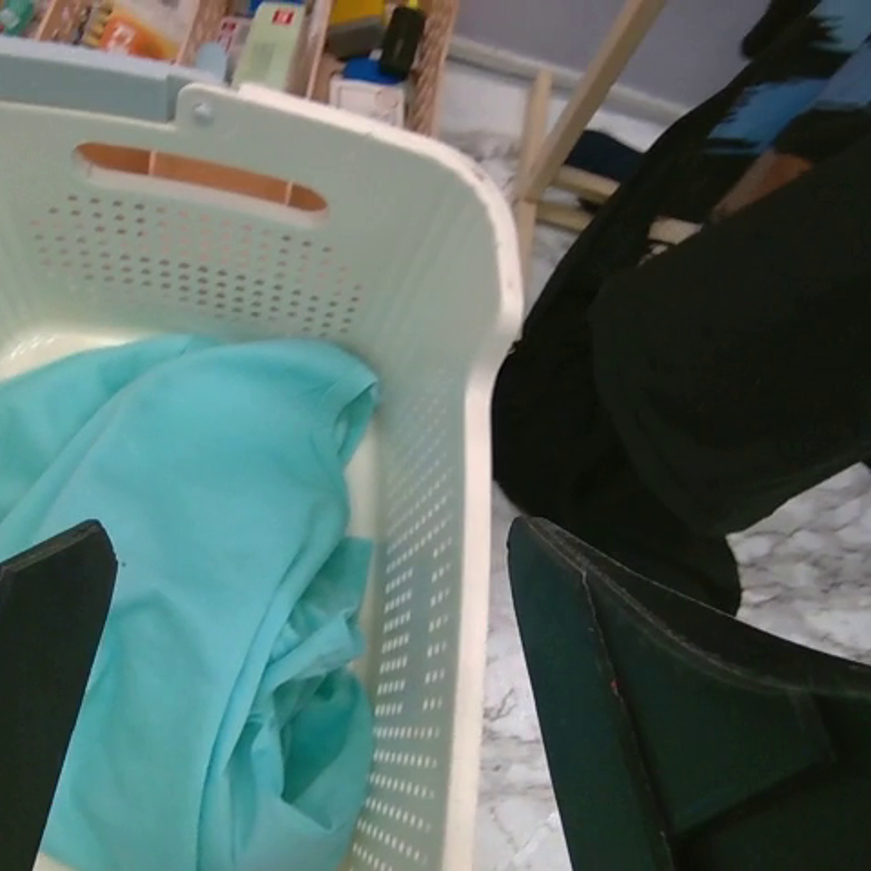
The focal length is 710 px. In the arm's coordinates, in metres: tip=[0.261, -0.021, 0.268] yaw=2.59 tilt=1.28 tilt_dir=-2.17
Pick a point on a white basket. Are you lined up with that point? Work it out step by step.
White basket: pixel (472, 254)
Spot straight below the gripper: (257, 640)
Offset right in the image ≈ 0.077 m
Offset up in the image ≈ 0.147 m
Image right, in the arm's axes = (cos(yaw), sin(yaw)) = (cos(2.59), sin(2.59)) = (-0.852, 0.524)
Image up, in the arm's axes = (-sin(yaw), cos(yaw)) = (-0.524, -0.852)
Move = offset right × image right + offset up × image up = 0.077 × (-0.852, 0.524) + 0.147 × (-0.524, -0.852) = (-0.143, -0.085) m
Target = tip + move = (0.261, -0.021) + (-0.143, -0.085) = (0.118, -0.106) m
Distance to move = √((-0.143)² + (-0.085)²) = 0.166 m
Lined up (within 0.02 m)? 0.166 ≥ 0.02, so no
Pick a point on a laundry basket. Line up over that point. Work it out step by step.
Laundry basket: pixel (472, 218)
Spot straight below the gripper: (257, 640)
Offset right in the image ≈ 0.075 m
Offset up in the image ≈ 0.159 m
Image right, in the arm's axes = (cos(yaw), sin(yaw)) = (cos(2.59), sin(2.59)) = (-0.852, 0.524)
Image up, in the arm's axes = (-sin(yaw), cos(yaw)) = (-0.524, -0.852)
Move = offset right × image right + offset up × image up = 0.075 × (-0.852, 0.524) + 0.159 × (-0.524, -0.852) = (-0.147, -0.096) m
Target = tip + move = (0.261, -0.021) + (-0.147, -0.096) = (0.114, -0.117) m
Distance to move = √((-0.147)² + (-0.096)²) = 0.176 m
Lined up before the move (within 0.02 m)? 0.176 ≥ 0.02, so no
